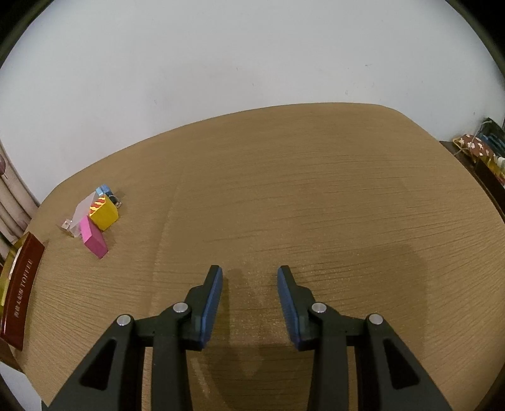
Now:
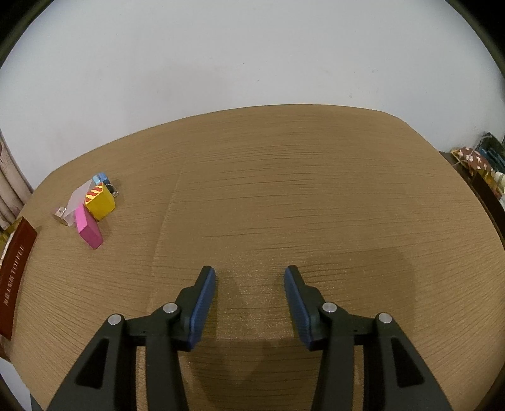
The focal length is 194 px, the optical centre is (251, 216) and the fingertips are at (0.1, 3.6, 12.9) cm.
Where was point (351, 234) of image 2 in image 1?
[348, 232]
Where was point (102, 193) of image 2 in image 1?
[105, 204]
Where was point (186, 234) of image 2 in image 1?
[185, 241]
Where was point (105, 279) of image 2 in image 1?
[111, 287]
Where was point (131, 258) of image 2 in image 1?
[134, 265]
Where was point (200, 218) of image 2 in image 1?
[198, 225]
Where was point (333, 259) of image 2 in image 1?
[331, 258]
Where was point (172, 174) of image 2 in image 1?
[171, 183]
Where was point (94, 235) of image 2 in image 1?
[99, 245]
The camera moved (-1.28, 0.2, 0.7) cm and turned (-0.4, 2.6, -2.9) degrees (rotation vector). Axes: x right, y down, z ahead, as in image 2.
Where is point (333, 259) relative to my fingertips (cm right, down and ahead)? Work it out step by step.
In image 1: (331, 258)
Lens distortion: too large to triangulate
Depth by eye ≈ 13.9 cm
Right of the camera ≈ 6.3 cm
Down from the camera ≈ 3.3 cm
Offset = (right, down, depth) - fingertips = (6.3, 3.3, 13.9) - (0.1, 3.6, 12.9) = (6.2, -0.3, 1.0) cm
Would closing now pinch that exact spot? no
